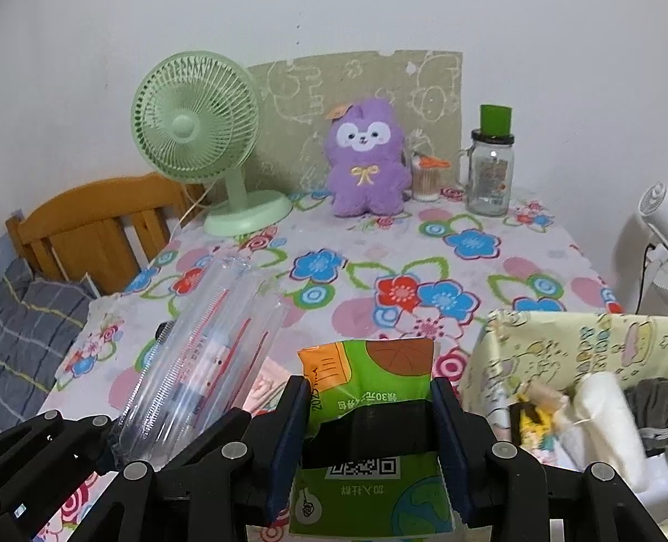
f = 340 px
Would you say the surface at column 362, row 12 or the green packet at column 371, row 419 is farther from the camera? The surface at column 362, row 12 is the more distant one.
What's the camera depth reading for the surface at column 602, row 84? Estimated at 44.7 centimetres.
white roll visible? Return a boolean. True
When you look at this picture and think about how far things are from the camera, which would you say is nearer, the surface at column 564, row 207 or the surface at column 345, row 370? Should be the surface at column 345, row 370.
